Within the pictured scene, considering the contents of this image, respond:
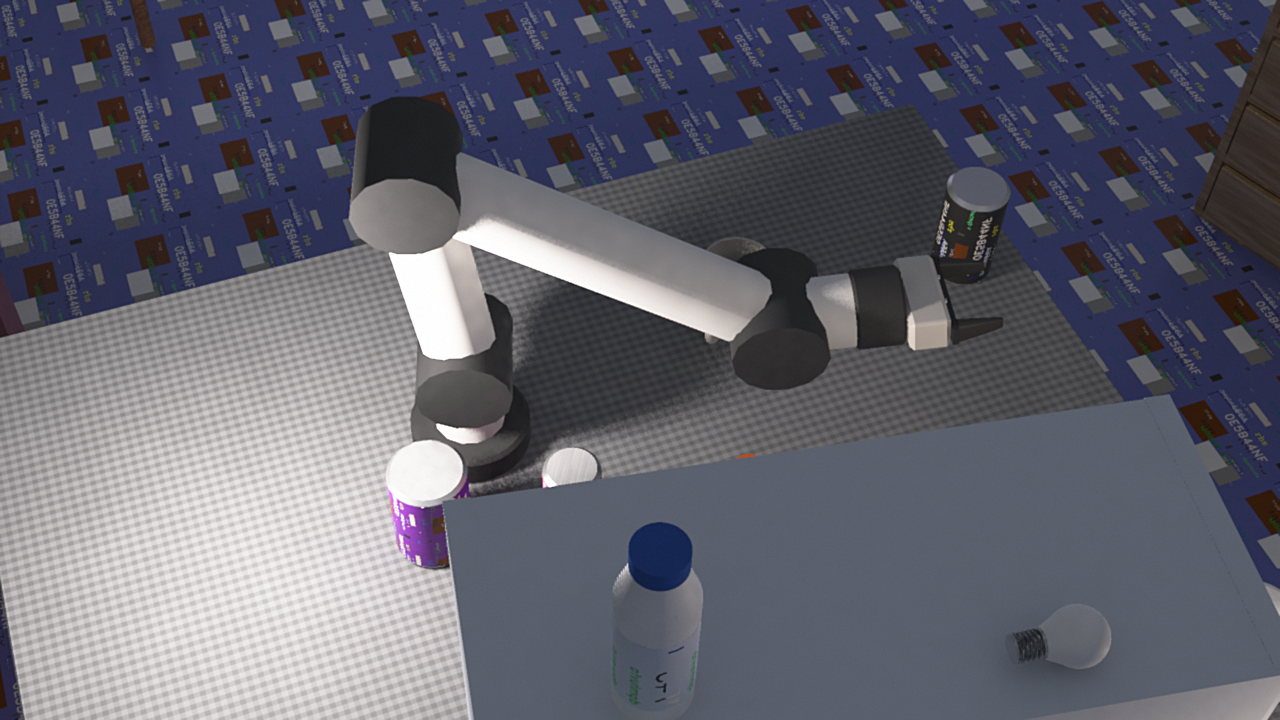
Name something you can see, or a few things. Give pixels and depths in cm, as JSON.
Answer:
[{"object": "bottle", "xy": [656, 625], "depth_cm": 79.3}]

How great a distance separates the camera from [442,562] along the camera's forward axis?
5.171 ft

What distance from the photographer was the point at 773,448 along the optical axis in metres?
1.682

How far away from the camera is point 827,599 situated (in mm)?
918

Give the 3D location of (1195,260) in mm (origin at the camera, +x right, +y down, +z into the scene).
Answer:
(957, -171, 2886)

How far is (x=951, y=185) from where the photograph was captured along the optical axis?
1.751 m

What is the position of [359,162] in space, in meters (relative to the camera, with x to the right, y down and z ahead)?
(-0.230, -0.162, 1.371)

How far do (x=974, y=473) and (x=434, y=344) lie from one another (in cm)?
67.2

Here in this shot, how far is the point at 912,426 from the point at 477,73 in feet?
5.487

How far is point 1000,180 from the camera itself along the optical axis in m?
1.757

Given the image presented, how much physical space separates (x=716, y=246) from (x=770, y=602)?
2.857ft

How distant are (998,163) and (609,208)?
133.9 centimetres

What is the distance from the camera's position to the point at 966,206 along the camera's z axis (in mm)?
1736

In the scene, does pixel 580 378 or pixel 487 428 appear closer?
pixel 487 428

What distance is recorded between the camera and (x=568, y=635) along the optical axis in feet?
2.954

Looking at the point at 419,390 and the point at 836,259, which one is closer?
the point at 419,390

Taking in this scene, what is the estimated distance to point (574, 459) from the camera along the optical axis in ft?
4.932

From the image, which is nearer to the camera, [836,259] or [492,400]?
[492,400]
